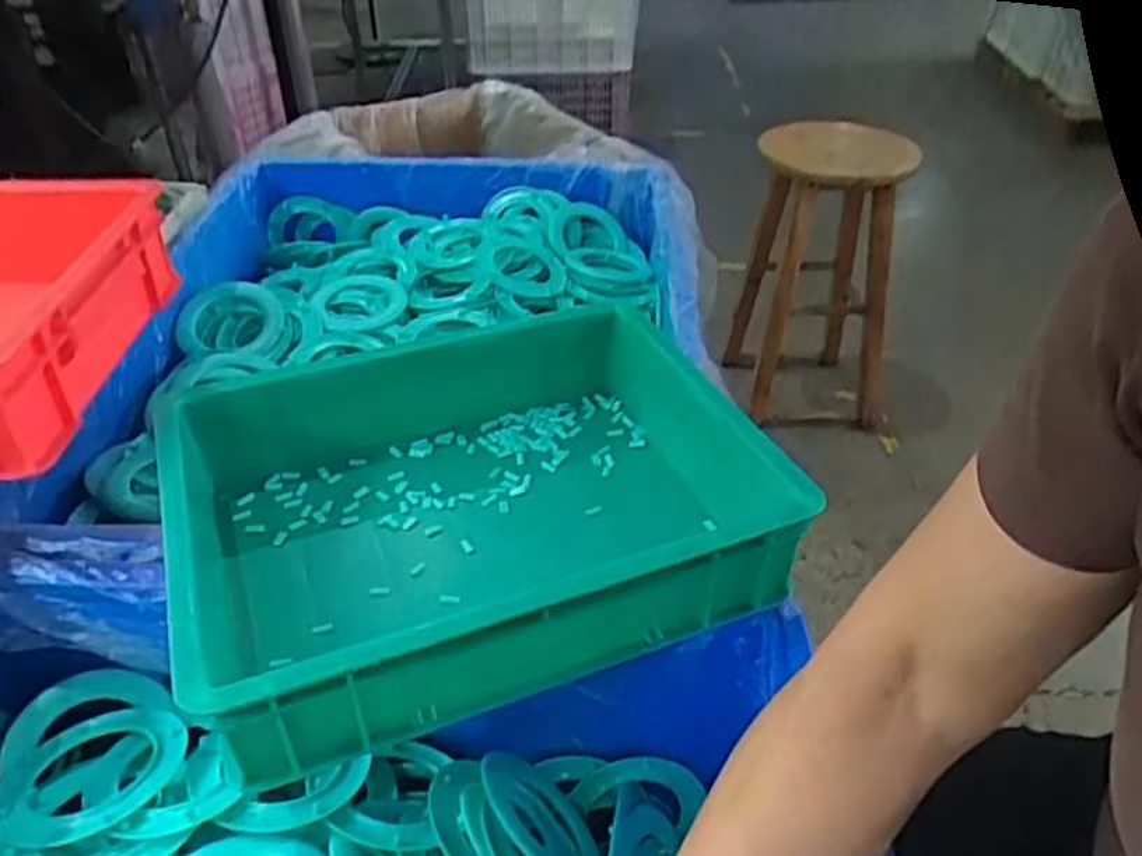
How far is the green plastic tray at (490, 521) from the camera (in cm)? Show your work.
Endpoints: (173, 702), (802, 470)
Physical size: about 42.6 cm
Size in the image = sqrt((802 - 173)^2 + (702 - 470)^2) = 670 px
Focal length: about 860 px
Distance = focal length * physical size / size in the image = 860 * 42.6 / 670 = 54.7 cm
